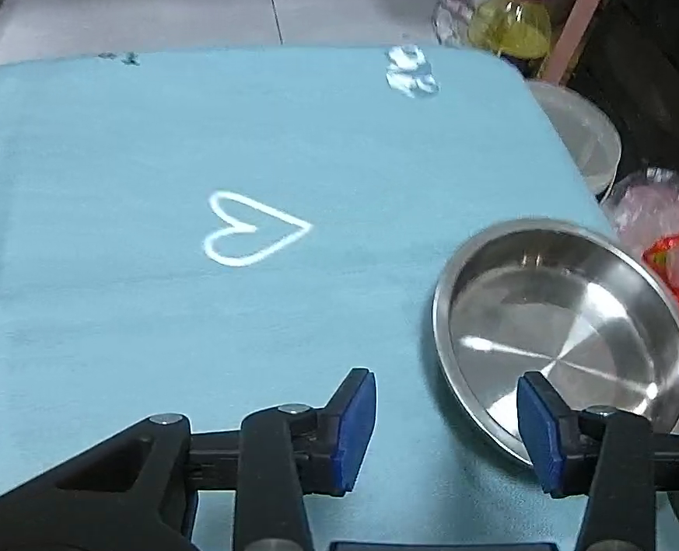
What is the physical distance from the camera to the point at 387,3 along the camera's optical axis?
1320 mm

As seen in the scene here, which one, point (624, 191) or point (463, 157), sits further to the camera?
point (624, 191)

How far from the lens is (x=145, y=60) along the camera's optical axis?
0.313 metres

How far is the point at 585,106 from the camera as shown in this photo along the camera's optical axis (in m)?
0.872

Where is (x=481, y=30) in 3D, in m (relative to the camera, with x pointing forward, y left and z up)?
(0.947, -0.240, 0.435)

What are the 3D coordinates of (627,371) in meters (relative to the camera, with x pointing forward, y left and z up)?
(0.237, -0.128, -0.045)

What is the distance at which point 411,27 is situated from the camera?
4.187 feet

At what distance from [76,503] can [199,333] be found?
6.18 inches

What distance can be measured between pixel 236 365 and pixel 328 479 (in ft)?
0.405

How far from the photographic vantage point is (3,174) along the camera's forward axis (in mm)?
254

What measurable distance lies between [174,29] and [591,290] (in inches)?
45.19

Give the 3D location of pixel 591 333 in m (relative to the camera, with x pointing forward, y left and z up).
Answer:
(0.247, -0.114, -0.028)

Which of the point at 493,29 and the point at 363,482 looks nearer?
the point at 363,482

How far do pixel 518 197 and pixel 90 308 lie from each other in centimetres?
21.3

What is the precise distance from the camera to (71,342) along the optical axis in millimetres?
215

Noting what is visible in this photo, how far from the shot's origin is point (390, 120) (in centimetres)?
31.3

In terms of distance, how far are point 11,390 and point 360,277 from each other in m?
0.155

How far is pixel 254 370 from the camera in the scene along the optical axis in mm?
221

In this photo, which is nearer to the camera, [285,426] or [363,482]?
[285,426]

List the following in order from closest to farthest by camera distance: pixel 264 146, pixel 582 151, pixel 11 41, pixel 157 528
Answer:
pixel 157 528 → pixel 264 146 → pixel 582 151 → pixel 11 41

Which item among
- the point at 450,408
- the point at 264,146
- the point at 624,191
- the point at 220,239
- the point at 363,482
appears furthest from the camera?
the point at 624,191

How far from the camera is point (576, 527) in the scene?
0.197m

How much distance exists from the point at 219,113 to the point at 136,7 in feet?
3.592
